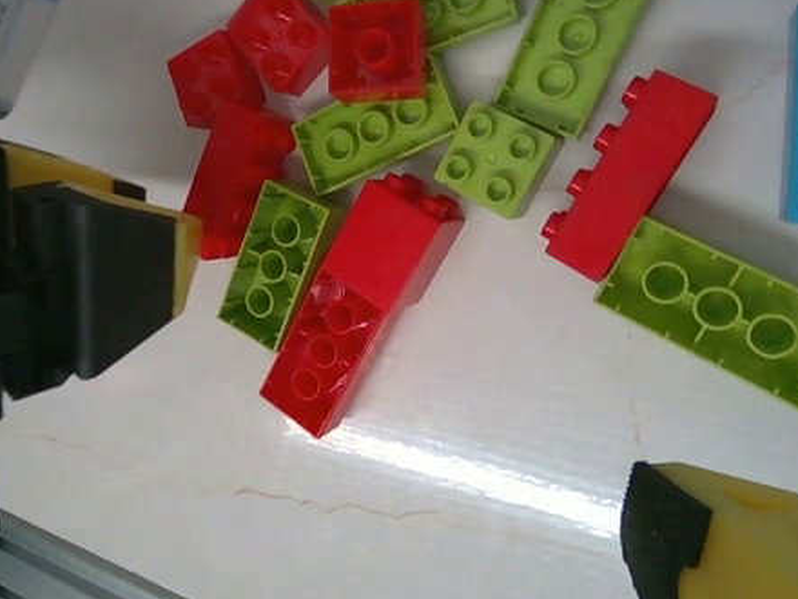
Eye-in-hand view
To centre the lime green brick near (751, 324) in the shot, which way should the camera pan, right or left?
Answer:
right
For someone looking through this camera's viewfinder, is the lime green brick near (751, 324) on their right or left?
Answer:
right
